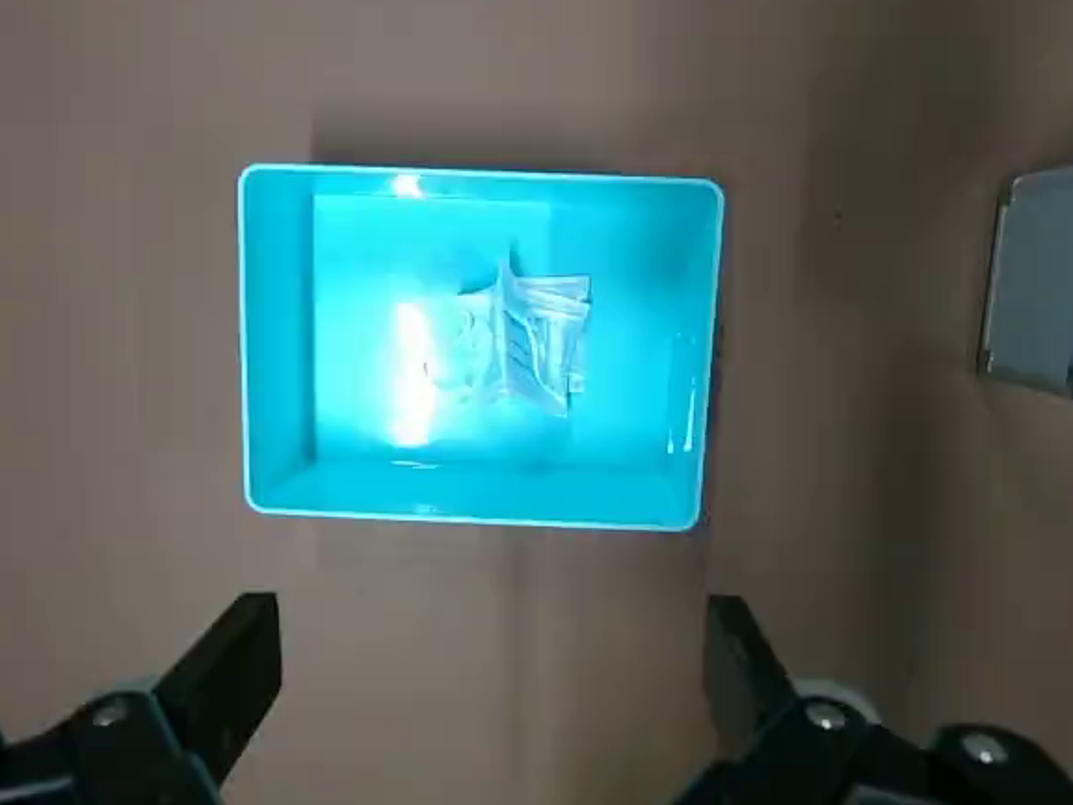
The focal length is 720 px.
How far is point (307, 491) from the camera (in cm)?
53.9
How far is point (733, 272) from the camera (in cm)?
57.7
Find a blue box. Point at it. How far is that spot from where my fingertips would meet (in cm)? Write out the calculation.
Where the fingertips would meet: at (496, 606), depth ≈ 15.6 cm
Blue box: at (348, 437), depth ≈ 60.2 cm
Forward = object depth − fingertip depth = 60.2 − 15.6 = 44.6 cm
Right of the fingertips ≈ -14.7 cm
Down from the fingertips ≈ 0.4 cm
Total distance = √(forward² + right² + down²) = √(44.6² + (-14.7)² + 0.4²) = 47.0 cm
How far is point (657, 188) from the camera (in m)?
0.499
